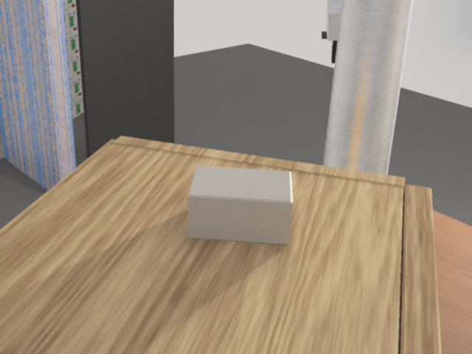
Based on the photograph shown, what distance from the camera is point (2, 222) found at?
9.906 ft

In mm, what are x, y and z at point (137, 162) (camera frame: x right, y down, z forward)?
(-56, -8, 340)

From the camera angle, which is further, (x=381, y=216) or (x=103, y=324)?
(x=381, y=216)

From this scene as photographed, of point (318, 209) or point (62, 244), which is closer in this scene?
point (62, 244)

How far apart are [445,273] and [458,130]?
3.607 meters

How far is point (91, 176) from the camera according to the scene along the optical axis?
322 millimetres

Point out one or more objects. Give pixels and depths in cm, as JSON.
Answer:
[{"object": "block", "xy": [240, 205], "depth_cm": 26.0}]

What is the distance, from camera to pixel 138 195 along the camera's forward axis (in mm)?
304

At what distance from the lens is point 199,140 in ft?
13.440

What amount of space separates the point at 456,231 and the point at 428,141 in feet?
10.206

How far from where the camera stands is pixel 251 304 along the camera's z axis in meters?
0.229

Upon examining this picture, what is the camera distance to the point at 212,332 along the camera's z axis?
0.701 feet

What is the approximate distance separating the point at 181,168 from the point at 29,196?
3.139 metres

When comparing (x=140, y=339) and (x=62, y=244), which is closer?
(x=140, y=339)

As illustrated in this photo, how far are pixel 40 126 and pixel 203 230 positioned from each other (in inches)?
121.81

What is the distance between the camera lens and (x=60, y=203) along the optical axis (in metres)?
0.294

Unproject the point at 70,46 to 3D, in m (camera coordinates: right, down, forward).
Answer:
(-1.153, -0.906, 4.169)

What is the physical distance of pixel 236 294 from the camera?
0.234 m
